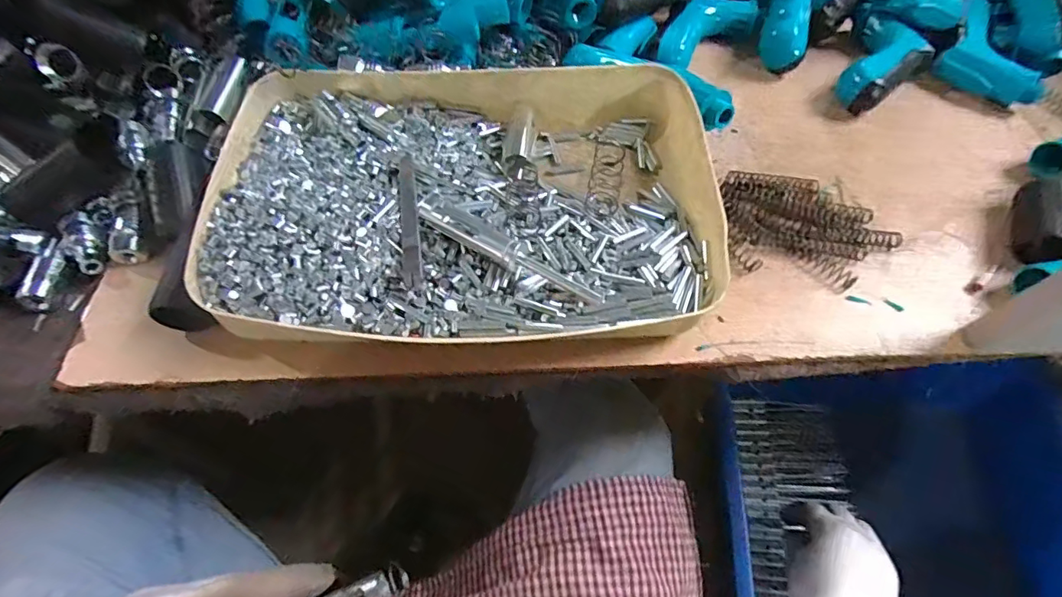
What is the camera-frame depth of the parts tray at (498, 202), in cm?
36.2
